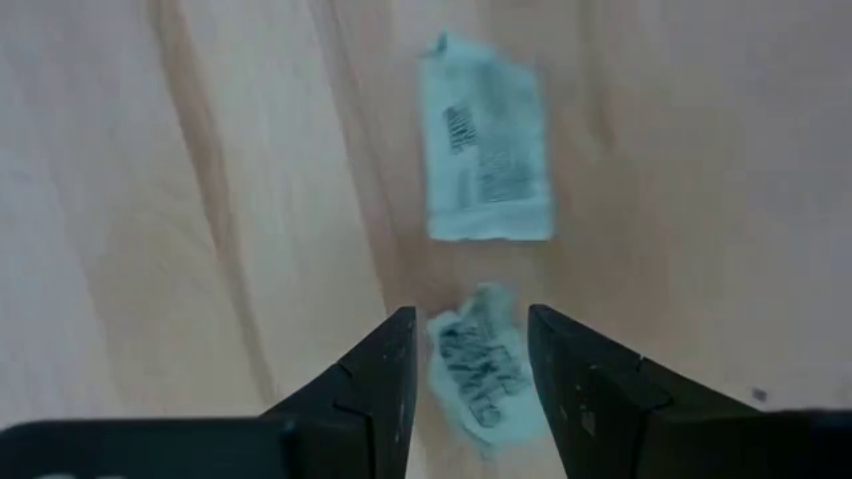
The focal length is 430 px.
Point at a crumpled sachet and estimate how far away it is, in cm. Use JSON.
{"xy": [482, 379], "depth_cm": 12.5}
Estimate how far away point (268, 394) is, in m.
0.14
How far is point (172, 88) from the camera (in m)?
0.13
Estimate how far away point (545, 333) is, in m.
0.09
